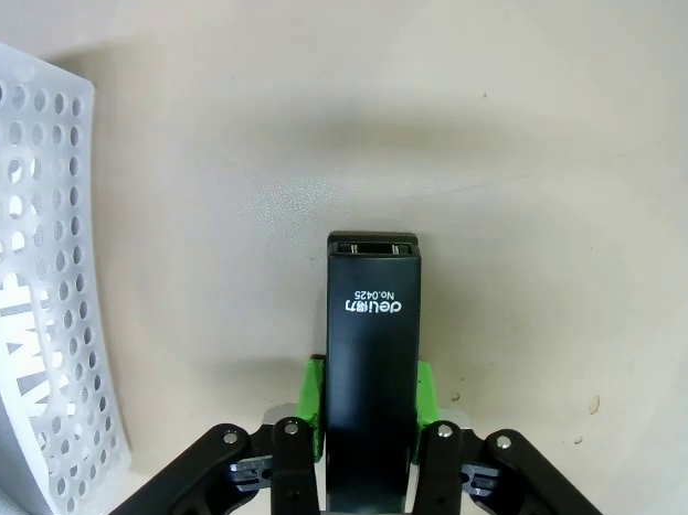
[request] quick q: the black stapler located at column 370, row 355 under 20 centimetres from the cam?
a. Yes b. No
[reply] a.
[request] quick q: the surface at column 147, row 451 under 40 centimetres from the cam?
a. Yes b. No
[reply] a.
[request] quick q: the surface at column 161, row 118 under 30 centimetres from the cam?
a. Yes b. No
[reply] a.
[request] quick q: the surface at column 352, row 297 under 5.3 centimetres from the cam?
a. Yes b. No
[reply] b.
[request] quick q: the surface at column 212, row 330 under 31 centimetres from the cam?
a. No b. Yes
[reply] b.
